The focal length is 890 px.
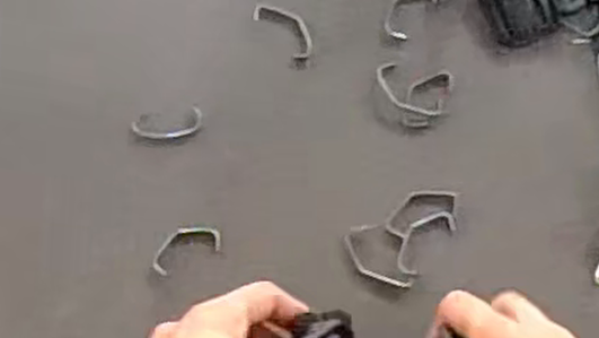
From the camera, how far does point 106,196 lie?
472mm

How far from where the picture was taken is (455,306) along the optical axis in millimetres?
398

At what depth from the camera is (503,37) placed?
1.557 ft

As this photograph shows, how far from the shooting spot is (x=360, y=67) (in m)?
0.471

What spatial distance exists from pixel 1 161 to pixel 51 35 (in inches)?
3.25

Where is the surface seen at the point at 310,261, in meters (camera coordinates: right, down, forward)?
(0.006, 0.047, 0.454)

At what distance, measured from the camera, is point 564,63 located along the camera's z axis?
470 mm

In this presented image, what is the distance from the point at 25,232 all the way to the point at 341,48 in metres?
0.193

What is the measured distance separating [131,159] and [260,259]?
8.9cm

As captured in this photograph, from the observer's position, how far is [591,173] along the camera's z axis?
0.459 meters

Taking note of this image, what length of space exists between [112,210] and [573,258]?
240mm

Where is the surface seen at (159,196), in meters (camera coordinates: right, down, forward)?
(-0.074, 0.014, 0.470)

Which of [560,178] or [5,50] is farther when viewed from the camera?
[5,50]

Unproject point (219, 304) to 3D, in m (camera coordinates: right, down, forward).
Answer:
(-0.035, 0.059, 0.390)

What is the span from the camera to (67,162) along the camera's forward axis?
0.480 meters

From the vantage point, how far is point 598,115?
18.26 inches

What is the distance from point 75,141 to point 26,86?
0.045 m

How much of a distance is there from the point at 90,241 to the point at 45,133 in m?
0.066

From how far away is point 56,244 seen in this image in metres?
0.466

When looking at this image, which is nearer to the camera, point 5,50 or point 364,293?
point 364,293
